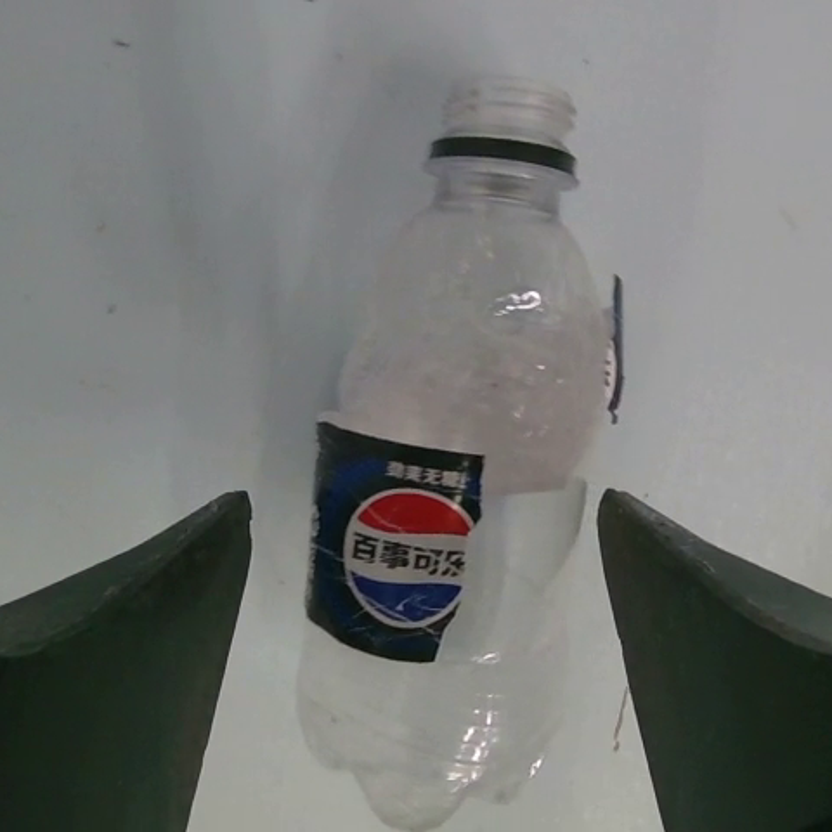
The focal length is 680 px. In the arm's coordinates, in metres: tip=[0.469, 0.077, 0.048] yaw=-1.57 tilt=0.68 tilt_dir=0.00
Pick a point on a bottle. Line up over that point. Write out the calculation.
Bottle: pixel (455, 441)
Spot straight below the gripper: (423, 501)
Error right in the picture: about 0.006 m
Error up in the picture: about 0.019 m
Picture right, in the arm's axes = (cos(yaw), sin(yaw)) = (cos(-1.57), sin(-1.57)) = (0.001, -1.000)
Picture up, in the arm's axes = (-sin(yaw), cos(yaw)) = (1.000, 0.001)
Move = error right * picture right + error up * picture up = 0.006 * (0.001, -1.000) + 0.019 * (1.000, 0.001) = (0.019, -0.006) m
Target = tip + move = (0.469, 0.077) + (0.019, -0.006) = (0.488, 0.071) m
Distance to move = sqrt(0.019^2 + (-0.006)^2) = 0.01992 m
Lined up before the move (within 0.02 m)? 0.01992 < 0.02, so yes
